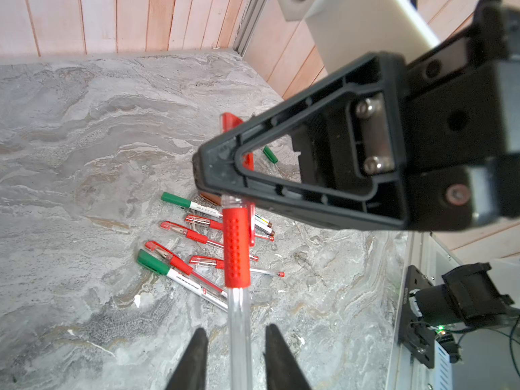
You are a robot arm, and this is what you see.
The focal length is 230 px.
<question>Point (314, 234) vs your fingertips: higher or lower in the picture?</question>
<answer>Higher</answer>
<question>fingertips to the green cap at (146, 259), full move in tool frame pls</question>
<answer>Left by 10.3 cm, down by 8.5 cm, forward by 15.6 cm</answer>
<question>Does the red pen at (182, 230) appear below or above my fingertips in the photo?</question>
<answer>Above</answer>
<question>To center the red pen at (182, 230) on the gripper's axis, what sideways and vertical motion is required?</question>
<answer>Left by 6.9 cm, down by 7.7 cm</answer>
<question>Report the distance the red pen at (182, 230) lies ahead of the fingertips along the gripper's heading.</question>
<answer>20.5 cm</answer>
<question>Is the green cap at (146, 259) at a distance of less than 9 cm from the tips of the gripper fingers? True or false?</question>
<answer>False</answer>
